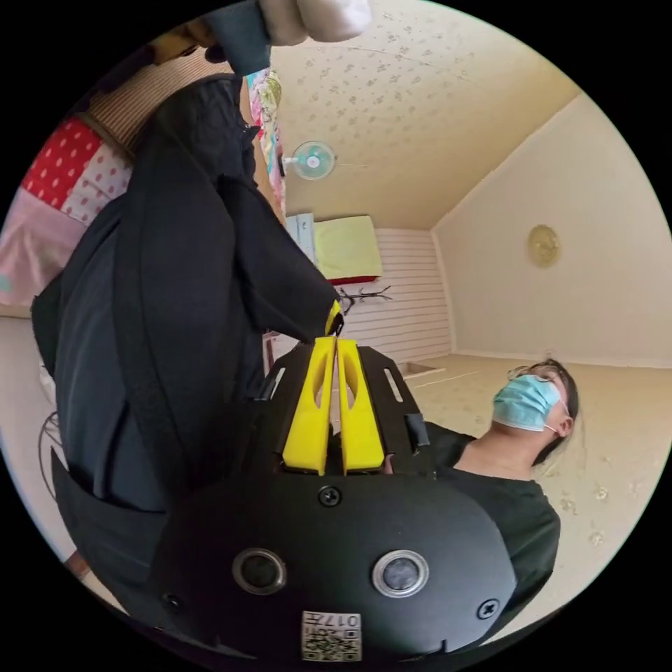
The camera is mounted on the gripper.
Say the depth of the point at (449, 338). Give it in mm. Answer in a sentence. In this image, the depth of the point at (449, 338) is roughly 4223 mm.
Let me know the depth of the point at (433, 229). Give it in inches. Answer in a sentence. The z-distance from the camera to the point at (433, 229) is 156.9 in.
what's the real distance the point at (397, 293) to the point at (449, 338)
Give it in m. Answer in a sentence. Going straight from the point at (397, 293) to the point at (449, 338) covers 1.664 m.
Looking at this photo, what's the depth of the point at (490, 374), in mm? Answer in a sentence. The distance between the lens and the point at (490, 374) is 2137 mm.
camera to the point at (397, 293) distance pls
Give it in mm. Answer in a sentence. The point at (397, 293) is at a depth of 3966 mm.
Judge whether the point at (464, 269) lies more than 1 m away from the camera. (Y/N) Y
